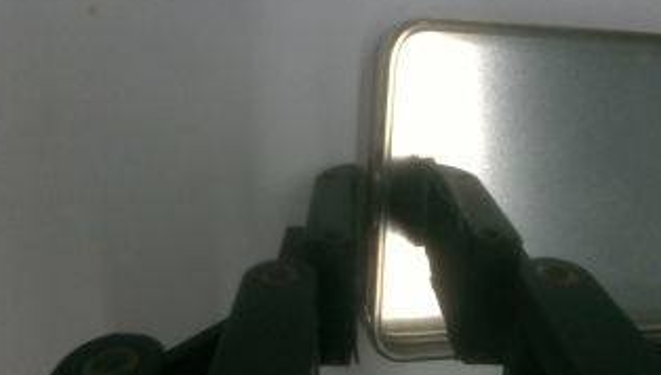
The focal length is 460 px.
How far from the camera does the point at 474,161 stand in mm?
108

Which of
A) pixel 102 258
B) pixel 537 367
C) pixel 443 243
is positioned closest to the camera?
pixel 537 367

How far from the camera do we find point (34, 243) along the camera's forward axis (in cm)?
10.1

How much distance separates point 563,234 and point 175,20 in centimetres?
10.5

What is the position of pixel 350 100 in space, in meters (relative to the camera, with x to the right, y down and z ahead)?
(0.005, -0.019, 0.101)

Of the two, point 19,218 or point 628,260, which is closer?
point 19,218

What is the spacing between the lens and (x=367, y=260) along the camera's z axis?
98mm

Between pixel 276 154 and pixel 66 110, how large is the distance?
4.3 cm

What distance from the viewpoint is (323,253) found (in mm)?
68

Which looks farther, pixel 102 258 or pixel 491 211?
pixel 102 258

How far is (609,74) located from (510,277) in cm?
7.1

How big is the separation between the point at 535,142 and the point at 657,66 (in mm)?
36

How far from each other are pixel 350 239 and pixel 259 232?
0.04m

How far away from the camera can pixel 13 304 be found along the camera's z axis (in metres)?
0.10

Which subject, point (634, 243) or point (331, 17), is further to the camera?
point (634, 243)

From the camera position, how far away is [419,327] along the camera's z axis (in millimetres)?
116

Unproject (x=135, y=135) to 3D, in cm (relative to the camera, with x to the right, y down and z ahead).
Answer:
(-4.1, -1.1, 9.8)

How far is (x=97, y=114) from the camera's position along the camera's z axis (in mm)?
96

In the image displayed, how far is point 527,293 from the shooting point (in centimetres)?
6.2

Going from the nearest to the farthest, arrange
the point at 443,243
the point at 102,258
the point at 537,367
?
the point at 537,367
the point at 443,243
the point at 102,258

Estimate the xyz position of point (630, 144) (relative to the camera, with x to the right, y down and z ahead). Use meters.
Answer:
(0.076, -0.011, 0.112)

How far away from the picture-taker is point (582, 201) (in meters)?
0.12

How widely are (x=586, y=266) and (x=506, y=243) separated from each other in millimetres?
69
